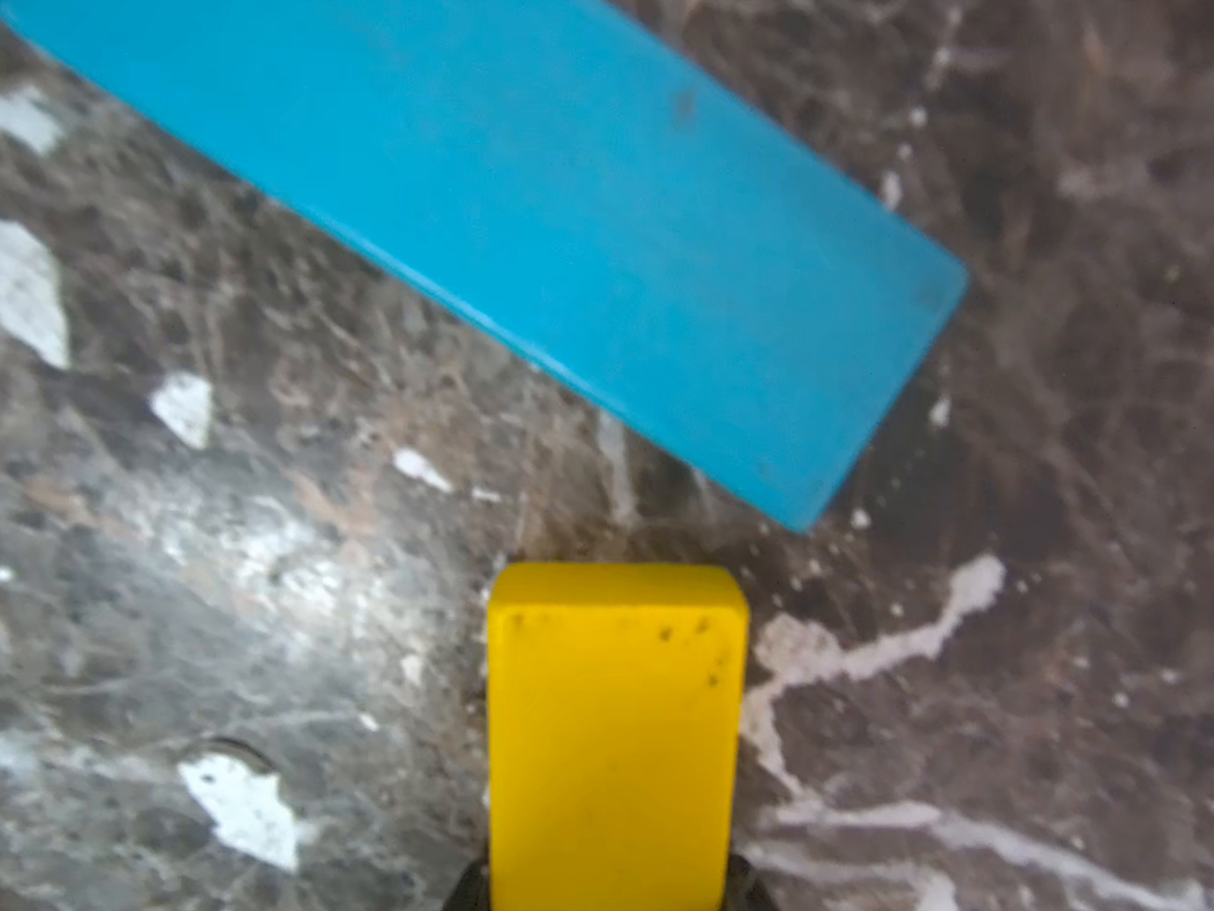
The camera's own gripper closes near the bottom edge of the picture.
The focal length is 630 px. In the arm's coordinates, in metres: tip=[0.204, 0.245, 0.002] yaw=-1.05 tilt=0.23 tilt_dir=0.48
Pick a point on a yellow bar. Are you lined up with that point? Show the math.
Yellow bar: at (613, 748)
Spot straight below the gripper: (604, 892)
Gap right in the picture ≈ 0.000 m
Gap up in the picture ≈ 0.031 m
Picture right, in the arm's axes = (cos(yaw), sin(yaw)) = (cos(-1.05), sin(-1.05)) = (0.498, -0.867)
Picture up, in the arm's axes = (-sin(yaw), cos(yaw)) = (0.867, 0.498)
Move = gap right × picture right + gap up × picture up = 0.000 × (0.498, -0.867) + 0.031 × (0.867, 0.498) = (0.027, 0.015) m
New position = tip + move = (0.204, 0.245) + (0.027, 0.015) = (0.231, 0.260) m
Length of the move = √(0.027² + 0.015²) = 0.031 m
Lined up (within 0.02 m)? 0.031 ≥ 0.02, so no
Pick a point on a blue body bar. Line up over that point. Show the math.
Blue body bar: at (487, 194)
Spot straight below the gripper: (604, 892)
Gap right in the picture ≈ -0.013 m
Gap up in the picture ≈ 0.087 m
Picture right, in the arm's axes = (cos(yaw), sin(yaw)) = (cos(-1.05), sin(-1.05)) = (0.498, -0.867)
Picture up, in the arm's axes = (-sin(yaw), cos(yaw)) = (0.867, 0.498)
Move = gap right × picture right + gap up × picture up = -0.013 × (0.498, -0.867) + 0.087 × (0.867, 0.498) = (0.069, 0.055) m
New position = tip + move = (0.204, 0.245) + (0.069, 0.055) = (0.273, 0.300) m
Length of the move = √(0.069² + 0.055²) = 0.088 m
Lined up before moving (within 0.02 m)? 0.088 ≥ 0.02, so no
